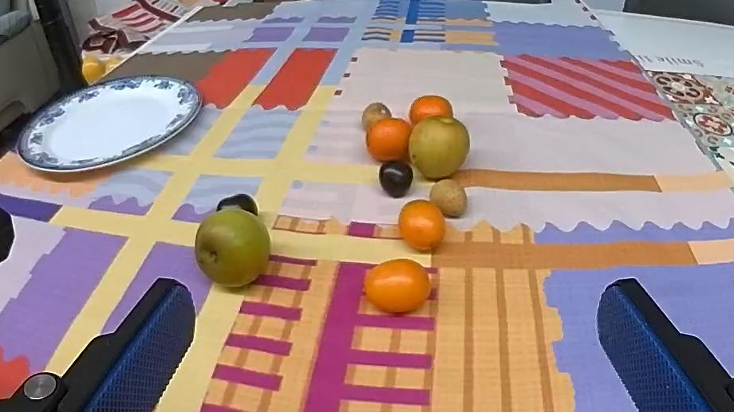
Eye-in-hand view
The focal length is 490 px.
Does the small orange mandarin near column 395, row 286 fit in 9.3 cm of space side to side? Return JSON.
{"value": true}
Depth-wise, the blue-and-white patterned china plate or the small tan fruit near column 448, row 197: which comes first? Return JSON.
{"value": "small tan fruit"}
